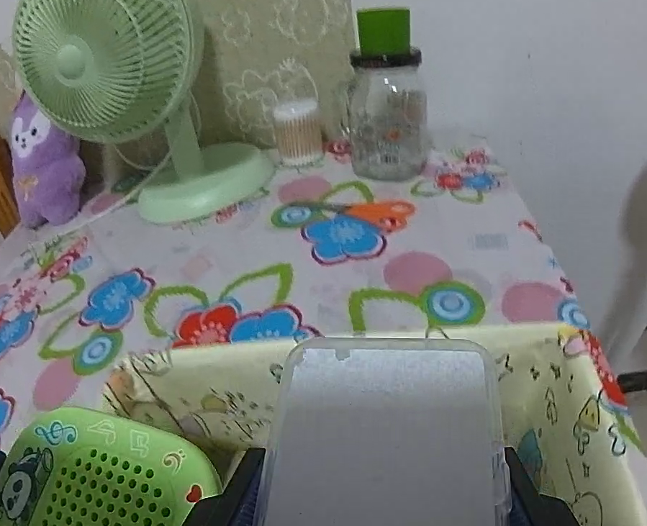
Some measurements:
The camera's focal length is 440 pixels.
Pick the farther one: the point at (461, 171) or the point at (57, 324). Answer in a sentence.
The point at (461, 171), it's more distant.
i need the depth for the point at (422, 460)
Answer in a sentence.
I'd estimate 0.088 meters.
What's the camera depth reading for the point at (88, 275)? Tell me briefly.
0.423 meters.
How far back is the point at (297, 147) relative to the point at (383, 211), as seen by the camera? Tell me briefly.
About 0.101 meters further away.
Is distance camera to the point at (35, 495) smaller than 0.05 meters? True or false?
false
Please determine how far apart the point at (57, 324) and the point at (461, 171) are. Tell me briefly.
Approximately 0.451 meters.
